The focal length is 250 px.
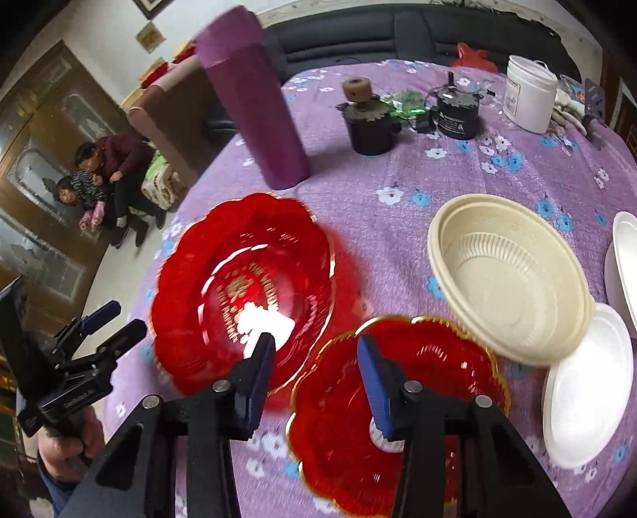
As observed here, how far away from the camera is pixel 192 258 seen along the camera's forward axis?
10.25 inches

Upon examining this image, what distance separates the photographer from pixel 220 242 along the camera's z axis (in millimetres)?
268

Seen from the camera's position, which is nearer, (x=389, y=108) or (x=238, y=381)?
(x=238, y=381)

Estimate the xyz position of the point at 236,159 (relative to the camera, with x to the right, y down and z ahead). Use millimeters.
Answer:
(-130, -192, 362)

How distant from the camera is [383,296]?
0.209m

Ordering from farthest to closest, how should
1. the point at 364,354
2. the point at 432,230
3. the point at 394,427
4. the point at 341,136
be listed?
the point at 341,136 → the point at 432,230 → the point at 364,354 → the point at 394,427

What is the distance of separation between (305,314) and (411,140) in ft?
0.850

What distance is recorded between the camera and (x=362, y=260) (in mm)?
228

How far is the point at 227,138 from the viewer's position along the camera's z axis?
109.7cm

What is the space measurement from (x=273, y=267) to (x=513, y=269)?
241 millimetres

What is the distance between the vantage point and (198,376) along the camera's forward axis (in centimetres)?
19.5

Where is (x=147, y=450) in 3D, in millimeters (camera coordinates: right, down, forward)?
(-45, 47, 41)

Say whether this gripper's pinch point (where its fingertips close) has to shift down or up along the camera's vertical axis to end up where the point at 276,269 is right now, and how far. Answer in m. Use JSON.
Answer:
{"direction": "up", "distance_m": 0.042}

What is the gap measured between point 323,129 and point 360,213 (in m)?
0.183

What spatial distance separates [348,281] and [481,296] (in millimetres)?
125

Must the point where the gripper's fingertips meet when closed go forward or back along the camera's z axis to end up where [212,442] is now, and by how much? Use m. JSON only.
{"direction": "back", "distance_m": 0.080}

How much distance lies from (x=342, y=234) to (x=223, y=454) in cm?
22.4

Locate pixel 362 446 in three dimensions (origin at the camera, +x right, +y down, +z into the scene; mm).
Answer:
(38, 138, 158)

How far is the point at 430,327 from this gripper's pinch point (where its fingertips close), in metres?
0.088

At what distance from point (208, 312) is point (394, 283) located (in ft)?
0.654

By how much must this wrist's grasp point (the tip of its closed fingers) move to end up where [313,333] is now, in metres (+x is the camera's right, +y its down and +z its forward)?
(-0.002, 0.012, 0.070)

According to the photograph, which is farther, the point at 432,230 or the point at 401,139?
the point at 401,139

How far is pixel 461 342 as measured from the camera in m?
0.150

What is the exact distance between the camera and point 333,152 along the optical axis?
0.302m

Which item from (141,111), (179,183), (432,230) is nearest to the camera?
(432,230)

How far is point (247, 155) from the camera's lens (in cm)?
35.7

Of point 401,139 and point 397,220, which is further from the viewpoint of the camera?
point 401,139
